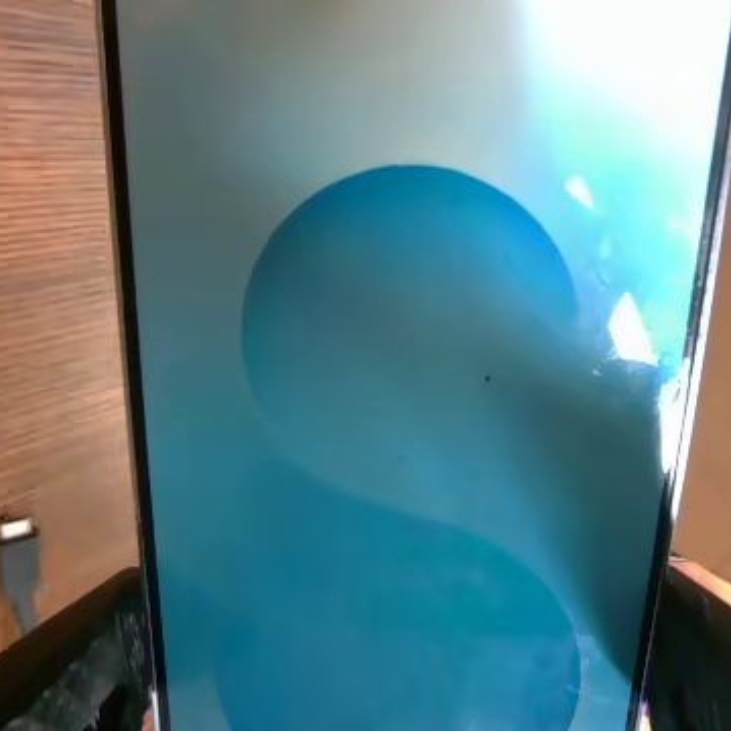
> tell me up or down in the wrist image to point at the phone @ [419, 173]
up
